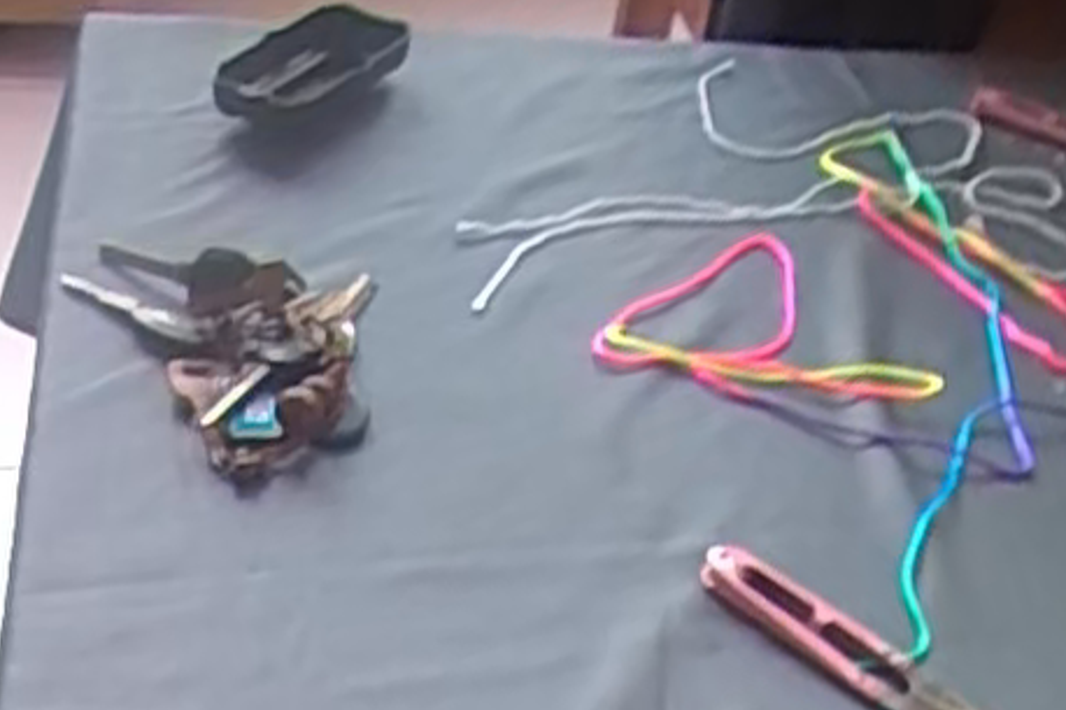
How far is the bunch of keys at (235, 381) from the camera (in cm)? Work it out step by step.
Endpoints: (57, 280), (372, 280)
Actual span: about 11.5 cm
Span in pixels = 372 - 57 = 315 px
Focal length: about 1570 px
Depth = focal length * actual span / span in pixels = 1570 * 11.5 / 315 = 57.3 cm
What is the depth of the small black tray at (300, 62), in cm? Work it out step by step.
Endpoints: (213, 100), (408, 26)
Actual span: about 9.9 cm
Span in pixels = sqrt((408 - 213)^2 + (100 - 26)^2) = 209 px
Depth = focal length * actual span / span in pixels = 1570 * 9.9 / 209 = 74.4 cm
